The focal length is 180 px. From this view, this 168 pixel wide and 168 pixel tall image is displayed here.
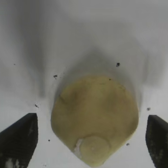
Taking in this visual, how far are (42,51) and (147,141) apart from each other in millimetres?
97

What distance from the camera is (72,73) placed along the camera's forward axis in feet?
0.446

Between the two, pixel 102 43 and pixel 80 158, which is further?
pixel 102 43

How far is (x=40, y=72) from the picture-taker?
0.138 metres

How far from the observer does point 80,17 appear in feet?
0.415

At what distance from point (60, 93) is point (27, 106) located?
2.9cm

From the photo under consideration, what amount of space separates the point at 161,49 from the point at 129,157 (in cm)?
9.3

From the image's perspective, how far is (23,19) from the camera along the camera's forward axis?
0.423ft

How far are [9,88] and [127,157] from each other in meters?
0.112

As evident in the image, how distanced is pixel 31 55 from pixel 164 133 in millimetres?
103

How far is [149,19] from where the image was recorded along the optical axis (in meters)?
0.124

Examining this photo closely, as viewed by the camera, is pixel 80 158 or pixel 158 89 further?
pixel 158 89

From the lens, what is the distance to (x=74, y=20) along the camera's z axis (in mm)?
127

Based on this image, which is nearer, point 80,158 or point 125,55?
point 80,158

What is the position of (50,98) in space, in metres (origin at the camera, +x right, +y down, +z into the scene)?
(-0.026, 0.012, 0.143)

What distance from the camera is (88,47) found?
0.131 metres

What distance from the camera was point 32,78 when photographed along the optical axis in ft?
0.457

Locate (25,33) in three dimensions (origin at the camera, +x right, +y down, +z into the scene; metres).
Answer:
(-0.042, -0.036, 0.131)

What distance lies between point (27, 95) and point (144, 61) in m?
0.093

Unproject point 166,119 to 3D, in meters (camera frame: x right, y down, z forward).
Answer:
(0.066, 0.028, 0.143)

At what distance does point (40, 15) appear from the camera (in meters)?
0.128
